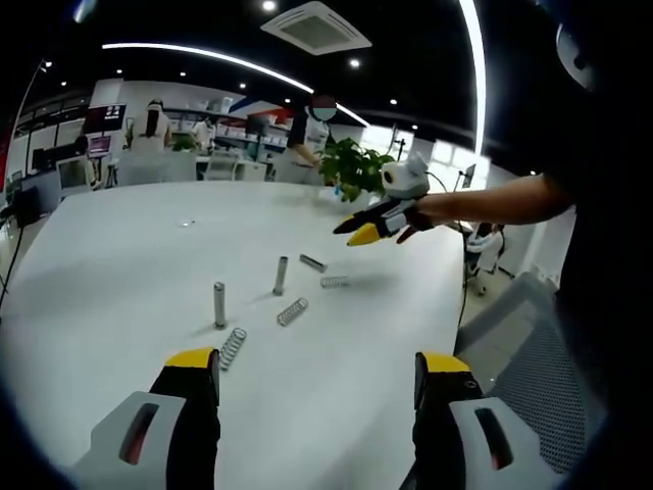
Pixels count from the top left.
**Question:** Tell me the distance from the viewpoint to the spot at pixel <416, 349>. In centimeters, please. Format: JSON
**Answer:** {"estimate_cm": 25.3}

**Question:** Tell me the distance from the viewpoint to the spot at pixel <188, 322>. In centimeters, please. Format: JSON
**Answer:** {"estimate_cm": 20.3}

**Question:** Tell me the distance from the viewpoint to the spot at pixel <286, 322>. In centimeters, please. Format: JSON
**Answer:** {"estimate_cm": 25.1}

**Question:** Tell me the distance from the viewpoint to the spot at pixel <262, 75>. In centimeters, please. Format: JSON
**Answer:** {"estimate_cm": 357.7}

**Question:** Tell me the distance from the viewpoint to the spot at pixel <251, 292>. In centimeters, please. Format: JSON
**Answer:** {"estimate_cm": 29.0}

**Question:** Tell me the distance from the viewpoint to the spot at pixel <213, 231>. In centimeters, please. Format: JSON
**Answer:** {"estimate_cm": 44.2}

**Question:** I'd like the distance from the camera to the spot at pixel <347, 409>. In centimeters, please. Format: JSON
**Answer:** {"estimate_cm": 15.9}

